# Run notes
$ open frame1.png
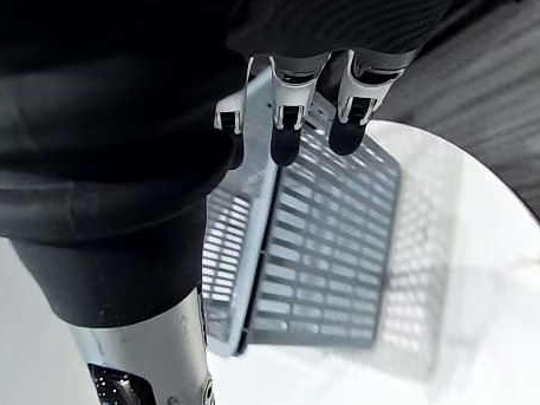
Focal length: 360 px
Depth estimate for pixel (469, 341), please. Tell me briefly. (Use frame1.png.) 13.5 inches or so.
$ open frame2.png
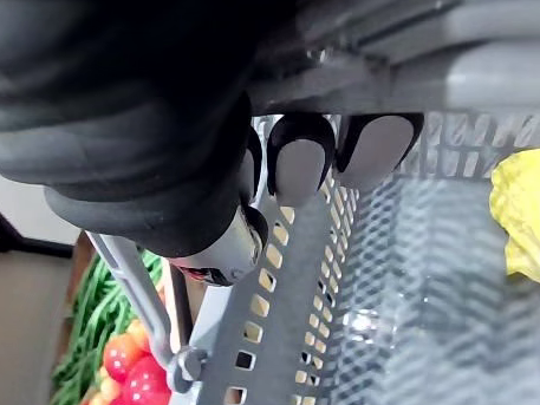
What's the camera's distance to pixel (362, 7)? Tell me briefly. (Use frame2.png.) Looks like 2.7 inches.
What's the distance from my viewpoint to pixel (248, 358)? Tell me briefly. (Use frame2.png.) Roughly 6.8 inches.
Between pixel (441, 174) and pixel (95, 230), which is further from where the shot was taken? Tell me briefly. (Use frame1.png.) pixel (441, 174)
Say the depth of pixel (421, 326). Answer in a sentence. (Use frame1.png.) Pixel (421, 326) sits about 15.0 inches away.
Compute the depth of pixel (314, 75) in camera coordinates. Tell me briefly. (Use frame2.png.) About 3.2 inches.
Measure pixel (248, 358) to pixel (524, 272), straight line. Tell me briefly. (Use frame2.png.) Approximately 7.7 inches.
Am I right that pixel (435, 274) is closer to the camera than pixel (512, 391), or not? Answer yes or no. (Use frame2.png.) no
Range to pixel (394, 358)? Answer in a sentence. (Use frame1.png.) It's about 15.3 inches away.
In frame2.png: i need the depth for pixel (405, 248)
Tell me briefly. Around 12.2 inches.
